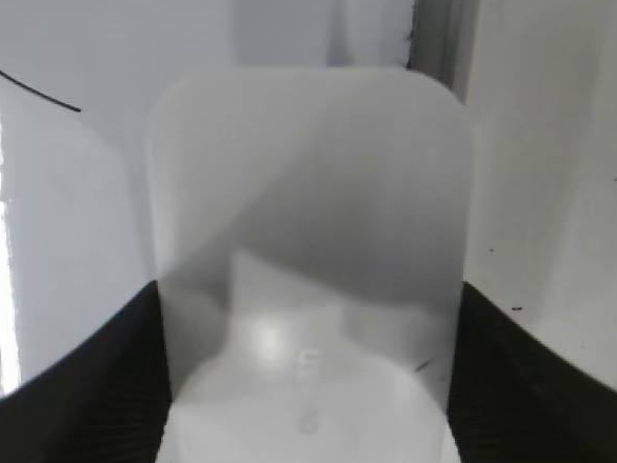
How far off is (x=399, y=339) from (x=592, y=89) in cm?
11.0

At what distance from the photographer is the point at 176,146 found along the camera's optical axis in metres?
0.097

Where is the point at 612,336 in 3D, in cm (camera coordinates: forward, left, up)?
(18.6, -10.8, -3.7)

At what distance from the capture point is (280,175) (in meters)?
0.098

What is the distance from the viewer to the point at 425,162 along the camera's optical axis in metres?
0.098

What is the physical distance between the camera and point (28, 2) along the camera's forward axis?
153 mm

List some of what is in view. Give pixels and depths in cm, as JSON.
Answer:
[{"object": "eraser", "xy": [306, 182], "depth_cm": 9.8}]

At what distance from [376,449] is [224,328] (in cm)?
4.5

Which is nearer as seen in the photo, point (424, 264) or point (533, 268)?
point (424, 264)

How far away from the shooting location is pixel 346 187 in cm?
9.8

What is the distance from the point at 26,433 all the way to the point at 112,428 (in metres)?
0.016

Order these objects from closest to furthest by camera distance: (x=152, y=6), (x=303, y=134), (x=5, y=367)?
(x=303, y=134), (x=152, y=6), (x=5, y=367)

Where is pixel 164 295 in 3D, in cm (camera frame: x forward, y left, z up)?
(10.8, 3.0, -1.3)

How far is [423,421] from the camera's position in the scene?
116mm

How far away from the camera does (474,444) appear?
0.320ft

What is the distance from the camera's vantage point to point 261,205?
99 mm

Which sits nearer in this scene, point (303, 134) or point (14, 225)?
point (303, 134)

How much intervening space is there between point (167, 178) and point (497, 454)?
0.075 m
